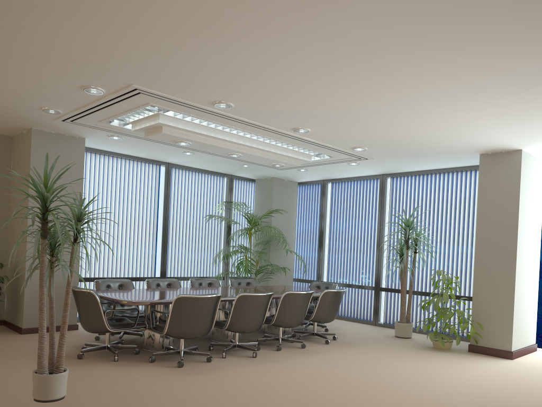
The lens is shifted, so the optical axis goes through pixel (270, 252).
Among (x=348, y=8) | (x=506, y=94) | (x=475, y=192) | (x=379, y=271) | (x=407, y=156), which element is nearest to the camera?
(x=348, y=8)

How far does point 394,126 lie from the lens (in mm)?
5893

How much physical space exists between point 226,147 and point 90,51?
2.90 m

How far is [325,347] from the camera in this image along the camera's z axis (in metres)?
6.96

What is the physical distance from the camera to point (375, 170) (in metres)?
9.02

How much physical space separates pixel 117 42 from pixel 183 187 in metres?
5.88

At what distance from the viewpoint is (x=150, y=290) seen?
6.69m

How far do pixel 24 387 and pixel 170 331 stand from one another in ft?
5.20

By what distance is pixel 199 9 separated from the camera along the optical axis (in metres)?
3.21

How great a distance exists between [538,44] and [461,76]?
74 cm

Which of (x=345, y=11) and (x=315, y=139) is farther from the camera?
(x=315, y=139)

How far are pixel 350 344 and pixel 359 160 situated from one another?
10.3ft

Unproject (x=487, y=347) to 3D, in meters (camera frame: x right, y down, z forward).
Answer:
(3.25, 1.41, 7.00)

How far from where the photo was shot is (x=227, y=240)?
1035cm

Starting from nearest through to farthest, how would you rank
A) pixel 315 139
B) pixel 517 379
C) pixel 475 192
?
pixel 517 379
pixel 315 139
pixel 475 192

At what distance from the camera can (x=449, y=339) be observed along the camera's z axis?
7.42 meters

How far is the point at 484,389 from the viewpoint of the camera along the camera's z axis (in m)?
5.13

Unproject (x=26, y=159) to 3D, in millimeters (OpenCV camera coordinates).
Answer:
(-3652, -1403, 6978)

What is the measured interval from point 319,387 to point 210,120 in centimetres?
354

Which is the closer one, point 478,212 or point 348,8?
point 348,8

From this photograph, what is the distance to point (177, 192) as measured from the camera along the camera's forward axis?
9582mm

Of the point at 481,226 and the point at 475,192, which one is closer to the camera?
the point at 481,226

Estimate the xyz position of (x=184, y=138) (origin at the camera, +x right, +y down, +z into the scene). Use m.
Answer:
(-1.17, -1.54, 6.29)
